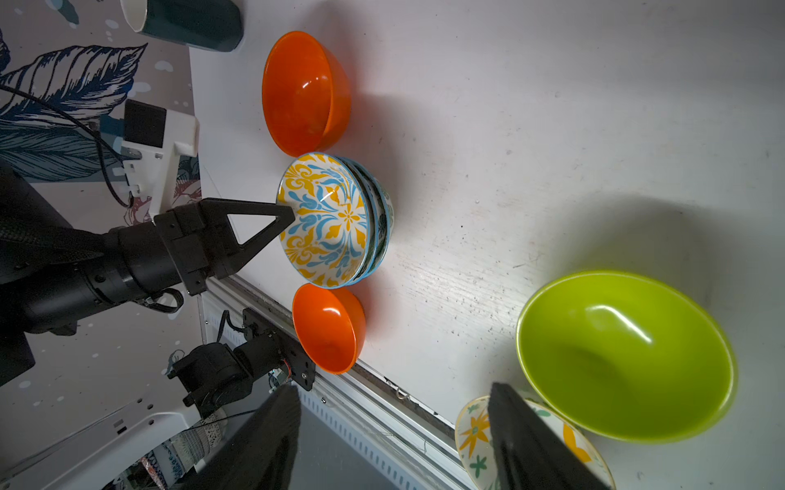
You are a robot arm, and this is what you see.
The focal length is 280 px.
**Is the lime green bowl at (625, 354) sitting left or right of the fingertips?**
Right.

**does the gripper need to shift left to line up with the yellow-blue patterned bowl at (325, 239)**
Yes.

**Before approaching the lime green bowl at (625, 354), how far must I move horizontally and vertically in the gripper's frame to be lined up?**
17.5 cm right, 7.6 cm down.

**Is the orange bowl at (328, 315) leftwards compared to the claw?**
Yes.

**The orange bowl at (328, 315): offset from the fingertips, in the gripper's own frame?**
9.1 cm left, 16.5 cm down, 23.4 cm forward.

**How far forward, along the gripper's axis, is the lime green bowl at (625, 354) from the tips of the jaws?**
9.0 cm.

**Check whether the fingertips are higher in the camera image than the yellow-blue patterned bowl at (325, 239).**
No.

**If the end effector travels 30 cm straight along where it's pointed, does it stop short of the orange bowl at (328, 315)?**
No.

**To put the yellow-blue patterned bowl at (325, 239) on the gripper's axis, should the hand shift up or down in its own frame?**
Down.

